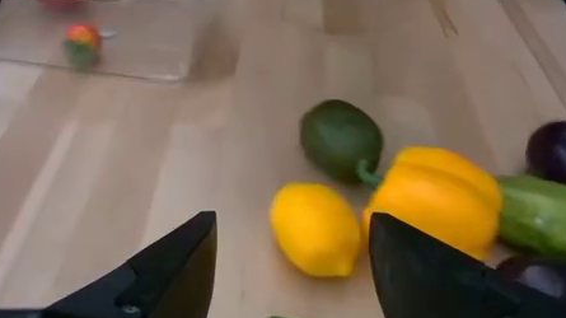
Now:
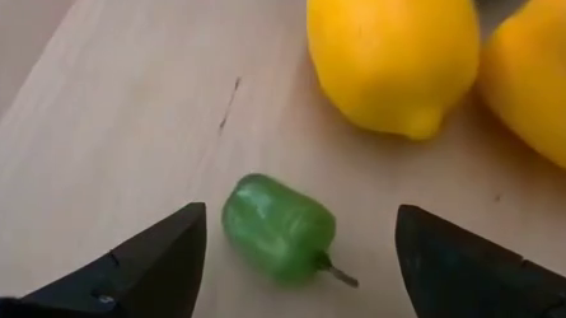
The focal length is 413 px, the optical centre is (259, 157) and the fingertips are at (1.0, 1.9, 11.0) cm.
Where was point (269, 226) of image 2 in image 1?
out of view
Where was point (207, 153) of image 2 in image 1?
[240, 312]
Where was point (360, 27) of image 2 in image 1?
[303, 229]
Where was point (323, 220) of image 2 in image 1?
out of view
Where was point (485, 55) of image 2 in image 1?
[362, 228]
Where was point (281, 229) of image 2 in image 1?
out of view
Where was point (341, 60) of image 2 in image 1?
[298, 246]
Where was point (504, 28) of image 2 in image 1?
[366, 212]
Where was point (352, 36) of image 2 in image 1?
[301, 233]
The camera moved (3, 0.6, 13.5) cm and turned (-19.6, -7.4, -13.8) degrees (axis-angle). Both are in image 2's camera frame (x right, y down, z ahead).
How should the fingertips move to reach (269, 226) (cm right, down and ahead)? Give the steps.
Same point in image 1: out of view, so can't triangulate
Estimated depth ≈ 12.5 cm
Right of the camera = (x - centre x) * depth / focal length = (269 - 259) * 12.5 / 413 = 0.3 cm
Down from the camera = (y - centre y) * depth / focal length = (226 - 157) * 12.5 / 413 = 2.1 cm
From the fingertips = (right, down, depth) - fingertips = (0.3, 2.1, 12.5) - (1.0, 1.9, 11.0) = (-0.7, 0.2, 1.5) cm
Between the fingers? maybe
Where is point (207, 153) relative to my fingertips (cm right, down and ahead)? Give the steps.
Same point in image 1: (240, 312)
Lens distortion: small
With the camera's turn undone = (240, 312) rotated by (19.6, 7.4, 13.8) degrees = (275, 163)
Parallax in x = 275 - 207 = 68 px
Pixels from centre = 275 - 259 = 16 px
Depth = (focal length * move right - pixels from centre * move ahead) / parallax = (413 * 3 - 16 * 13.5) / 68 = (1239 - 216) / 68 = 1023 / 68 = 15.0 cm
Right of the camera = (x - centre x) * depth / focal length = (207 - 259) * 15.0 / 413 = -1.9 cm
Down from the camera = (y - centre y) * depth / focal length = (153 - 157) * 15.0 / 413 = -0.1 cm
From the fingertips = (right, down, depth) - fingertips = (-1.9, -0.1, 15.0) - (1.0, 1.9, 11.0) = (-2.9, -2.0, 4.0) cm
Between the fingers? no
